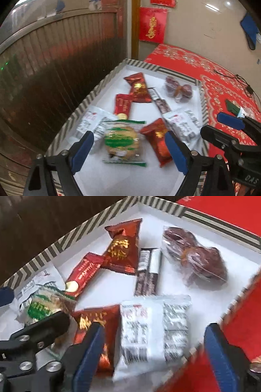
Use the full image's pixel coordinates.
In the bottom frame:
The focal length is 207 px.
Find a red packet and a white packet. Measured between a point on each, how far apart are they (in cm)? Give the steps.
Red packet: pixel (111, 334), depth ≈ 17.0 cm
White packet: pixel (151, 330), depth ≈ 15.9 cm
Gap across the image ≈ 3.6 cm
Depth gap = 17.0 - 15.9 = 1.1 cm
Straight-line distance = sqrt(gap across the image^2 + depth gap^2) = sqrt(3.6^2 + 1.1^2) = 3.8 cm
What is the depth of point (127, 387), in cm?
15.5
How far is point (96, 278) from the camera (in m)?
0.246
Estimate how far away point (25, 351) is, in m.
0.099
